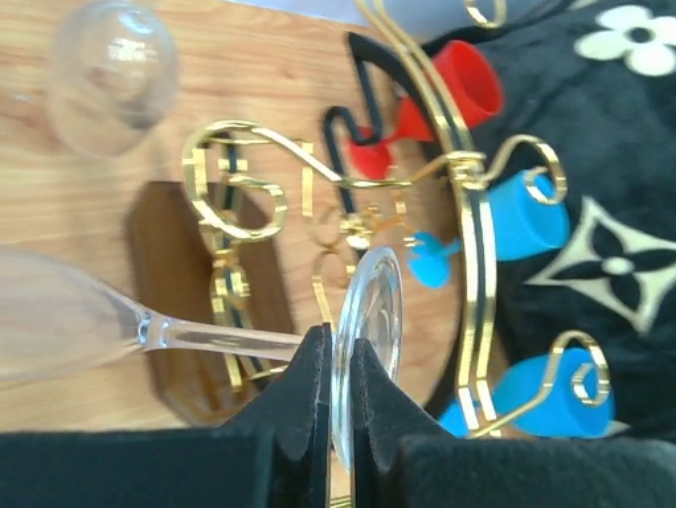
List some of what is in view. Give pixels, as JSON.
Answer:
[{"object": "wine glass", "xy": [60, 312]}]

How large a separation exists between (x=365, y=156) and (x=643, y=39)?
0.328 metres

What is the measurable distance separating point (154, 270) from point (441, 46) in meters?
0.476

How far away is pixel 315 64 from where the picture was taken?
644 millimetres

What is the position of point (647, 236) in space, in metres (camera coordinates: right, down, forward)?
(0.323, -0.019, 0.532)

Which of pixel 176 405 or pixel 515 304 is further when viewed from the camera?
pixel 515 304

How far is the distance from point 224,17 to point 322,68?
0.130m

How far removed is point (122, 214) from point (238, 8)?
0.301m

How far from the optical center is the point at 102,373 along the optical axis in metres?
0.385

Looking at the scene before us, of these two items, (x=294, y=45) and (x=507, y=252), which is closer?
(x=507, y=252)

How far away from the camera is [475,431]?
25.1 cm

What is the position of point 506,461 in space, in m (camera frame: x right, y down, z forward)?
(0.011, 0.013, 0.032)

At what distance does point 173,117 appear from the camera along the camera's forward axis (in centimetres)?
49.8

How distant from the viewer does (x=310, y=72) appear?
63.4 cm

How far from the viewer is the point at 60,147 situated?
424mm

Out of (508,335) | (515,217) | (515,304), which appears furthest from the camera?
(508,335)

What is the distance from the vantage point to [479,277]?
9.51 inches

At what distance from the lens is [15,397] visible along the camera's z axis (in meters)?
0.346
